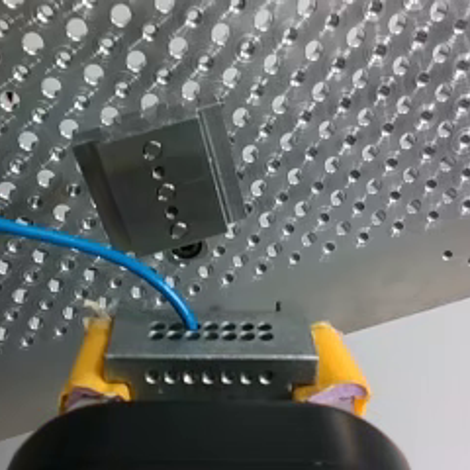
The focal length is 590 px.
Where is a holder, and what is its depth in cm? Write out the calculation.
Position in the image: (161, 181)
Opposite edges: (98, 205), (233, 165)
Apparent size = √((233 − 98)² + (205 − 165)²) = 141 px
True size ≈ 4.3 cm
Depth = focal length × true size / apparent size = 590 × 4.3 / 141 = 18.0 cm
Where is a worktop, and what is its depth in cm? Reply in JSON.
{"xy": [396, 128], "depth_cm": 30.0}
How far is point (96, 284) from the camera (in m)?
0.321
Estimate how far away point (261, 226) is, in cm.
31.6
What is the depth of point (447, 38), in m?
0.281
